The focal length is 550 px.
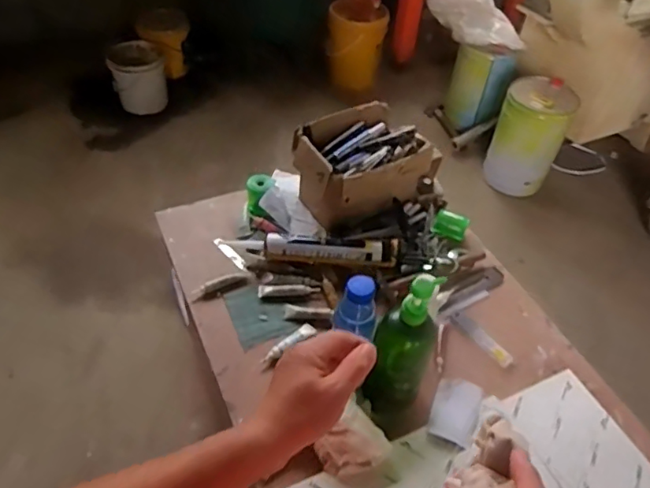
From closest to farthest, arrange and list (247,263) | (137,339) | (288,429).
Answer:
1. (288,429)
2. (247,263)
3. (137,339)

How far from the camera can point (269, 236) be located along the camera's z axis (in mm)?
1029

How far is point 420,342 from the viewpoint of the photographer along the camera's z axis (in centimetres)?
75.9

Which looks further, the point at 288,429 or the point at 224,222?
the point at 224,222

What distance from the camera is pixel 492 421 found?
589 mm

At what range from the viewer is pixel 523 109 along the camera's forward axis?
241.4cm

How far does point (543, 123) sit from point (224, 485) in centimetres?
218.3

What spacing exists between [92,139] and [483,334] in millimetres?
2344

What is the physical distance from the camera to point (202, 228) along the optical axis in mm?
1144

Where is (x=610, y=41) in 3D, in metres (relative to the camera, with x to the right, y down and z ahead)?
(1.247, -0.885, 2.384)

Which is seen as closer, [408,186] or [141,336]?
[408,186]

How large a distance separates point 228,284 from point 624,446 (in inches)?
28.40

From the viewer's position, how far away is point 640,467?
0.823 meters

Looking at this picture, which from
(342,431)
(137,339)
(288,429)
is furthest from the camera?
(137,339)

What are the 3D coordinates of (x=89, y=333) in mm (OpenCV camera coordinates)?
(-831, 317, 1939)

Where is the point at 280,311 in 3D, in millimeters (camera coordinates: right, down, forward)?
(-81, 123, 1002)

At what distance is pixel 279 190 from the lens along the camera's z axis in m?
1.175

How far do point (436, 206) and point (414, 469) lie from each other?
0.596 m

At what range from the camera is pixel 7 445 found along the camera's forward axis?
1.697 meters

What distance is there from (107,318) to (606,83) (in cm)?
240.3

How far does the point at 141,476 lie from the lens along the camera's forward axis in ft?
1.431

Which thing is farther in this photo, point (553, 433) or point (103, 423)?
point (103, 423)

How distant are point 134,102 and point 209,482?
256.7 cm
